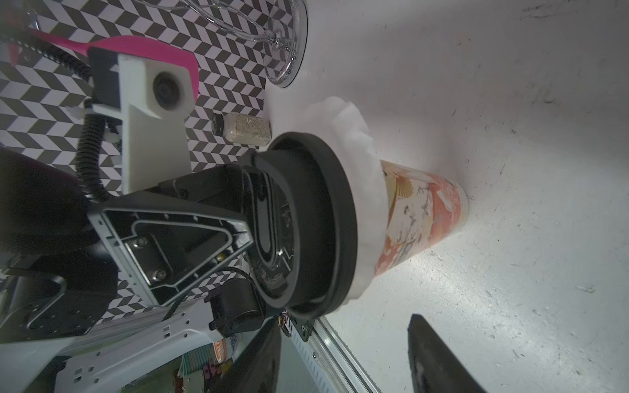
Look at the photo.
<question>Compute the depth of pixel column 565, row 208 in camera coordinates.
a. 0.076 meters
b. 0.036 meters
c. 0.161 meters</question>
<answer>c</answer>
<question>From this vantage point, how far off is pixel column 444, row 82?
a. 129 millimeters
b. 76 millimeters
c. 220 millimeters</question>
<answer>c</answer>
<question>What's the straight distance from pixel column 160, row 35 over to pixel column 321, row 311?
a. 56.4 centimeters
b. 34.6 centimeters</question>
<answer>a</answer>
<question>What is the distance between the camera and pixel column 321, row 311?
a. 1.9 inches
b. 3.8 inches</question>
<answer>b</answer>
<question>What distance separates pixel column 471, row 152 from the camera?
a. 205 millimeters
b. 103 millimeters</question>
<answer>a</answer>
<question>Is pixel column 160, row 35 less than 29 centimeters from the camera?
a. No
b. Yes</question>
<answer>a</answer>
